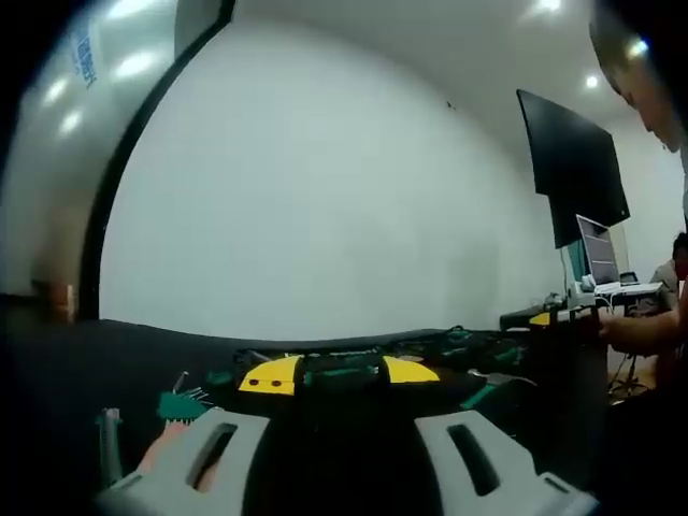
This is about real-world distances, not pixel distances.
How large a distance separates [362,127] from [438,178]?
463 millimetres

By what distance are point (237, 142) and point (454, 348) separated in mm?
834

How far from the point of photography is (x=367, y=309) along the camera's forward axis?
2.475ft

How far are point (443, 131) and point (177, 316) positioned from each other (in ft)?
5.24

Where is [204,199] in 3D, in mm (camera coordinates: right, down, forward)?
(-424, -171, 556)

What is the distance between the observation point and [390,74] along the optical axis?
3.538ft

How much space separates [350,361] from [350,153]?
758 mm

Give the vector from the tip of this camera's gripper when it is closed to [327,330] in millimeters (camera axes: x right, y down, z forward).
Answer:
(-65, 175, 553)

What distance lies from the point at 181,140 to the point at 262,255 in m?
0.50

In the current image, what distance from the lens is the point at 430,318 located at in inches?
34.87

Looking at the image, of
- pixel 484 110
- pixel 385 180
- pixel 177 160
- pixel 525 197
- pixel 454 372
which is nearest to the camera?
pixel 454 372

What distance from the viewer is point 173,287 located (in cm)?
48.3

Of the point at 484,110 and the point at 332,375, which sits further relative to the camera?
the point at 484,110

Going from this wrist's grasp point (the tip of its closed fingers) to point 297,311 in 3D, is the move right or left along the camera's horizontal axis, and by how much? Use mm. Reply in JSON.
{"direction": "left", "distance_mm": 150}

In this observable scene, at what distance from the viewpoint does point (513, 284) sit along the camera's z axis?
131.6cm

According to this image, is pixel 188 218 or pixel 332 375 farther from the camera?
pixel 188 218

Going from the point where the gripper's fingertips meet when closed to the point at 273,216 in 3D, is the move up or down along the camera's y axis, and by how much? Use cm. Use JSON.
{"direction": "up", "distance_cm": 17.4}

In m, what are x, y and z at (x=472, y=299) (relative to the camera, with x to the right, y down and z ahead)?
(0.642, 0.217, 1.045)

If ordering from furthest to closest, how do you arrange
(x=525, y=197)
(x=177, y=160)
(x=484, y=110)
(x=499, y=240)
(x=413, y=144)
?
(x=525, y=197) > (x=484, y=110) > (x=499, y=240) > (x=413, y=144) > (x=177, y=160)

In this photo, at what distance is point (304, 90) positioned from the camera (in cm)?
77.0

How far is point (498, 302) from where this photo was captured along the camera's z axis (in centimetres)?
117.8

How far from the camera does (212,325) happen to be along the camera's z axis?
1.712 feet

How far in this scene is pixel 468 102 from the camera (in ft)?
4.82

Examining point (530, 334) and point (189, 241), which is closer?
point (530, 334)

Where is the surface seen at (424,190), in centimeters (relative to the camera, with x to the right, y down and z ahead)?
(34.8, -30.9, 98.3)

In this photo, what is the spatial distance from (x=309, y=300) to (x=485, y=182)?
1.42m

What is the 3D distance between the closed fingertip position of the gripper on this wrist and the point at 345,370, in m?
0.18
